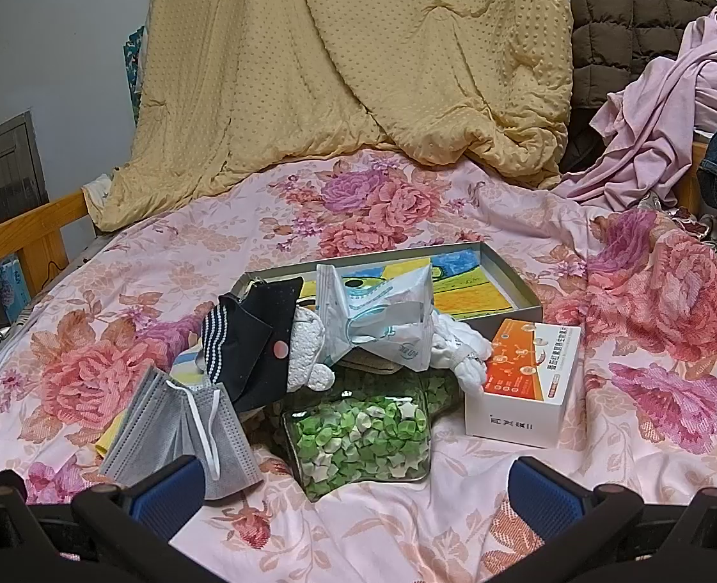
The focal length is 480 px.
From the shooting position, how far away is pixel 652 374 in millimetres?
351

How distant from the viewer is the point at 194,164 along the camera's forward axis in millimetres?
1072

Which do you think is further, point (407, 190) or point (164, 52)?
point (164, 52)

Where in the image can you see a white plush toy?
(311, 358)

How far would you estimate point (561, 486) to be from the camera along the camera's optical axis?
0.10m

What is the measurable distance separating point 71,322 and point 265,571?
0.39 meters

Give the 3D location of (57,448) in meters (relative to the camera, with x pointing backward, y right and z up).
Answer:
(-0.324, -0.254, -0.124)

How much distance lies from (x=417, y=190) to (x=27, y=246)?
0.73 meters

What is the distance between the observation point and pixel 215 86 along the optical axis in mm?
1162

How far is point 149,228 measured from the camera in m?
0.75

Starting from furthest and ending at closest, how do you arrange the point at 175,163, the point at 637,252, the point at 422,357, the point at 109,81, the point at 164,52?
1. the point at 109,81
2. the point at 164,52
3. the point at 175,163
4. the point at 637,252
5. the point at 422,357

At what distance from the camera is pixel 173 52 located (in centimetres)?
120.9

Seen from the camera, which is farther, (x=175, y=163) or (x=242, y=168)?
(x=175, y=163)

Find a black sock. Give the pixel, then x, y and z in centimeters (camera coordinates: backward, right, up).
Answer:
(256, 345), at (-31.2, -6.8, -3.6)

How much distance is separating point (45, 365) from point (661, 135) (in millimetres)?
866

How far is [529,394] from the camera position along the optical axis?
326mm

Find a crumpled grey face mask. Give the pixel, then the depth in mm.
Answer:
(183, 435), 284 mm

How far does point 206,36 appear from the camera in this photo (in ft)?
3.92

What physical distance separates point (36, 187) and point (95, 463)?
1.69 meters

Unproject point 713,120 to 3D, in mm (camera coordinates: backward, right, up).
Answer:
(-533, 529, 276)
